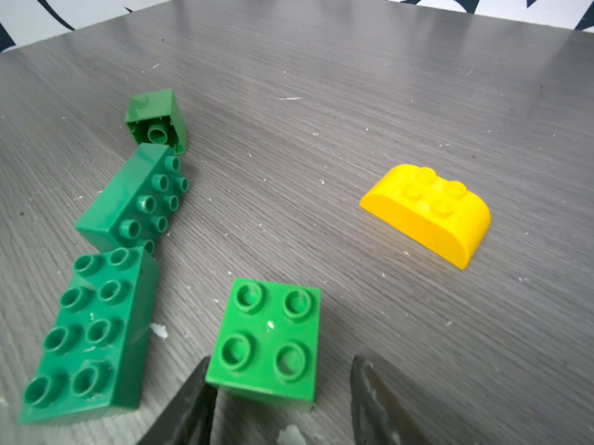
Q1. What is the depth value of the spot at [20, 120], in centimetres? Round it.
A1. approx. 24 centimetres

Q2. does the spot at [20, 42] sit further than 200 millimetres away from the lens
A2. yes

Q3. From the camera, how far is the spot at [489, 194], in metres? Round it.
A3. approx. 0.16 metres

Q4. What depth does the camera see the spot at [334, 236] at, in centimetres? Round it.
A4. approx. 15 centimetres

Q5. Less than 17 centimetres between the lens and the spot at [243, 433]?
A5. yes

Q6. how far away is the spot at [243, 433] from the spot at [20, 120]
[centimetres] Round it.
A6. approx. 34 centimetres

